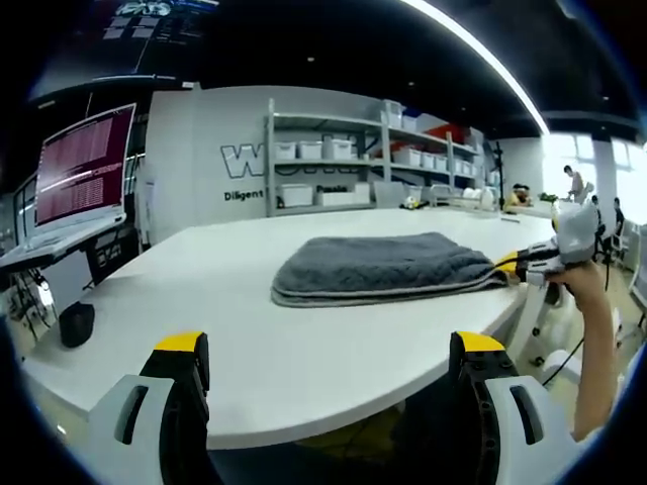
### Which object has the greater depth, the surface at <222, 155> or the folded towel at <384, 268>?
the surface at <222, 155>

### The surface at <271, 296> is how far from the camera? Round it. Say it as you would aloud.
twenty-seven centimetres

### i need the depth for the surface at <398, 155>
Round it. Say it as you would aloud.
three hundred eleven centimetres

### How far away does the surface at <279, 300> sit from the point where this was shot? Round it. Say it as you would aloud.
twenty-five centimetres

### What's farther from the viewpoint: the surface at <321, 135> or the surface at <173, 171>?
the surface at <321, 135>

